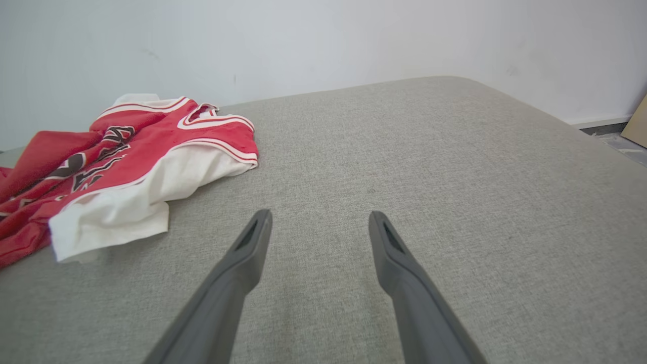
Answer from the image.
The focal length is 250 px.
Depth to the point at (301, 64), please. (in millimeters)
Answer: Estimated at 572 mm.
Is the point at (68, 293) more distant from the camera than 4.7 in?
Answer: yes
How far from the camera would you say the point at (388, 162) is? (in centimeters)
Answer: 22.2 cm from the camera.
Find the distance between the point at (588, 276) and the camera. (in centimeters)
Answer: Maybe 14.0 cm.
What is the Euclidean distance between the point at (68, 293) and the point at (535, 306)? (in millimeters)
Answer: It's about 283 mm.
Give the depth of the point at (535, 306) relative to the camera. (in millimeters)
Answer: The camera is 132 mm from the point at (535, 306).
